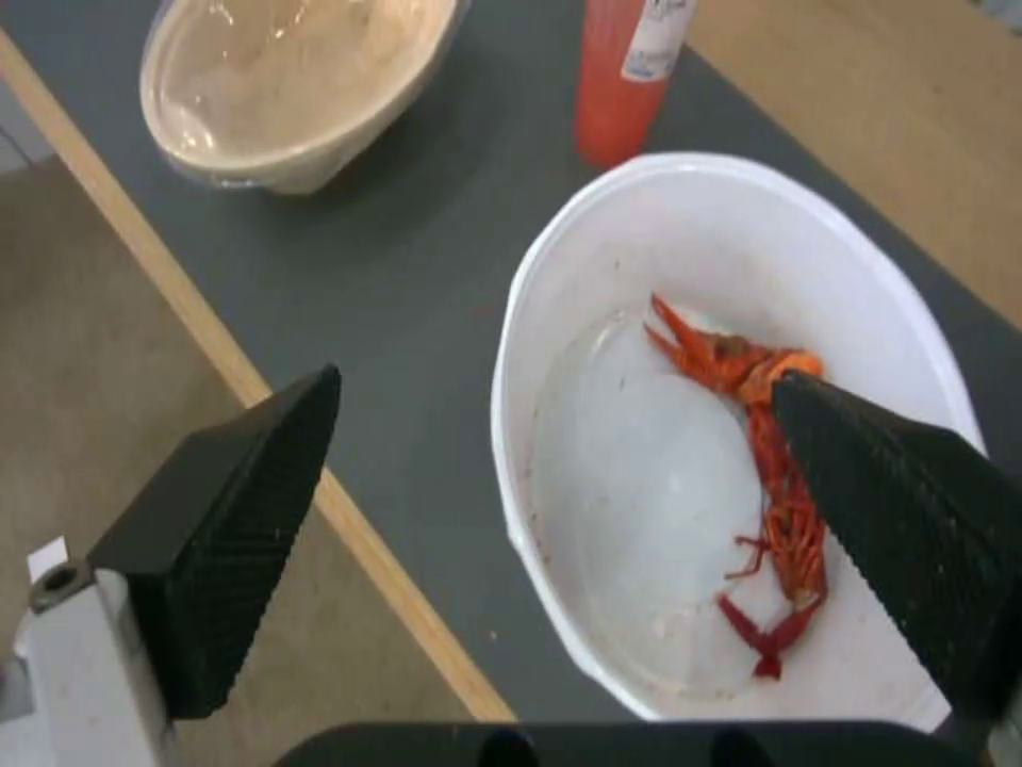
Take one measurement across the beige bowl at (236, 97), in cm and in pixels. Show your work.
True span ≈ 15.9 cm
Edges: (139, 97), (415, 97)
Span in pixels = 415 - 139 = 276 px
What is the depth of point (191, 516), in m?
0.075
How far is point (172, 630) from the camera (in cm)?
6.8
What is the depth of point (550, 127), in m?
0.405
